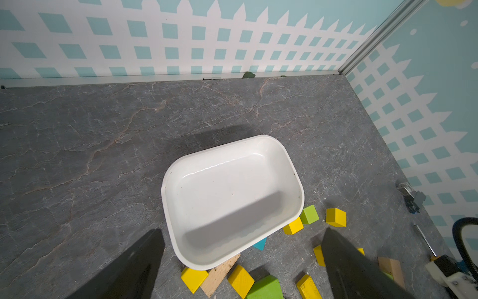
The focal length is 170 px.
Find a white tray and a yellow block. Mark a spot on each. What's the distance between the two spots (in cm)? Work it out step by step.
White tray: at (233, 190), depth: about 34.7 cm
Yellow block: at (193, 277), depth: about 25.1 cm
Offset across the image: about 11.4 cm
Depth offset = 34.7 - 25.1 = 9.6 cm
Total distance = sqrt(offset across the image^2 + depth offset^2) = sqrt(11.4^2 + 9.6^2) = 14.9 cm
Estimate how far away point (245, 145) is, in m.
0.344
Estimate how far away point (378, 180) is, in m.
0.494
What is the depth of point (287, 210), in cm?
33.7
